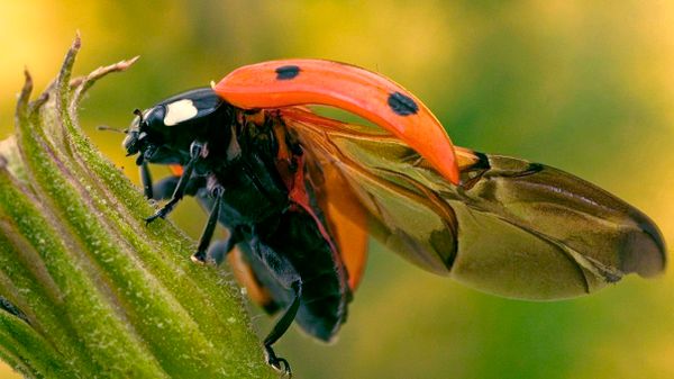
Estimate how far from the lens the ladybug is. Roughly is fine. Spell it out.
Answer: four centimetres
Quick one: depth of the spot at pixel (294,254)? Roughly is fine. Spell it out.
Answer: four centimetres
Tell me the distance from the camera to the spot at pixel (339,82). Roughly is fine. Spell it out.
Answer: three centimetres
What is the distance between the camera and the spot at pixel (361,134)? Roughly is fine. Spell it out.
Answer: four centimetres
Compute the depth of the spot at pixel (85,304) in camera coordinates. Roughly is fine. Spell it out.
Answer: three centimetres
